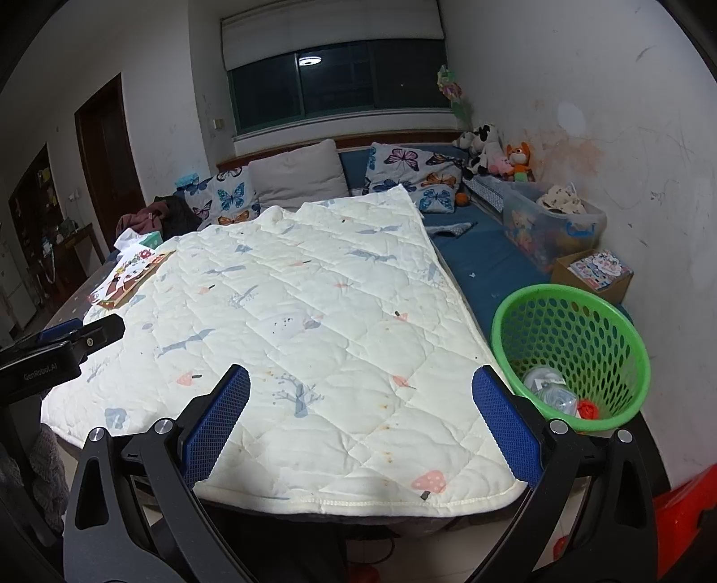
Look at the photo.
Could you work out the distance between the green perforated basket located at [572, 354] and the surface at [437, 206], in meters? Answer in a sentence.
A straight line from the green perforated basket located at [572, 354] to the surface at [437, 206] would be 1.22 metres long.
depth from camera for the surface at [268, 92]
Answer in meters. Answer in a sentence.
The surface at [268, 92] sits 2.02 metres from the camera.
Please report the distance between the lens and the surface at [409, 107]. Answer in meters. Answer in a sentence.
The distance from the camera to the surface at [409, 107] is 2.10 metres.
